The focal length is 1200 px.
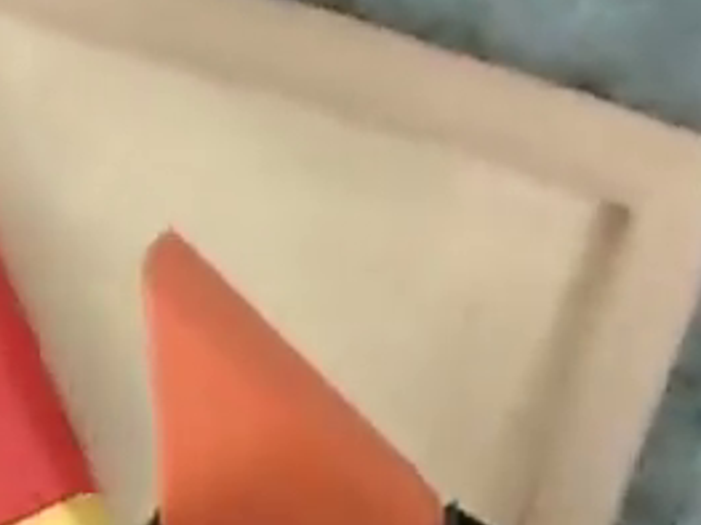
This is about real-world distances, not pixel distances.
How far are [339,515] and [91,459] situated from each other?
0.04 meters

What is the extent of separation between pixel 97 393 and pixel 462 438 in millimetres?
45

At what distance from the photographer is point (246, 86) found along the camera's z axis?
145mm

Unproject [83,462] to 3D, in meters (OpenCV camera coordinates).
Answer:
(-0.033, 0.024, 0.145)

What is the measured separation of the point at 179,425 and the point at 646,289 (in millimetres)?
53

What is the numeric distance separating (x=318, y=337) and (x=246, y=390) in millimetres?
35

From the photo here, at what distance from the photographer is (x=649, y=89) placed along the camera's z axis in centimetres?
14.2

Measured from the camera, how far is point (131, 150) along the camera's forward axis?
0.15 metres

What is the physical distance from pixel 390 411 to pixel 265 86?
1.57 inches

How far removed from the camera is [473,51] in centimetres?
14.5

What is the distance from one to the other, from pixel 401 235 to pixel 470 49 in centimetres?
2.3

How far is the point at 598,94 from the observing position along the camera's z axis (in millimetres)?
143

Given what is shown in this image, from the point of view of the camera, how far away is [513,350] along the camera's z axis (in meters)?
0.14

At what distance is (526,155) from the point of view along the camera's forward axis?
0.14 meters

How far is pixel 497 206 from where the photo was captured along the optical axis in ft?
0.46

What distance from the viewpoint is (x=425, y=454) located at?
0.14 metres

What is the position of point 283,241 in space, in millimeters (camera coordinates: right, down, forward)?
(-8, -2, 144)

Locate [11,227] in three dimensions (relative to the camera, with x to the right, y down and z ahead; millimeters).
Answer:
(-41, -4, 148)
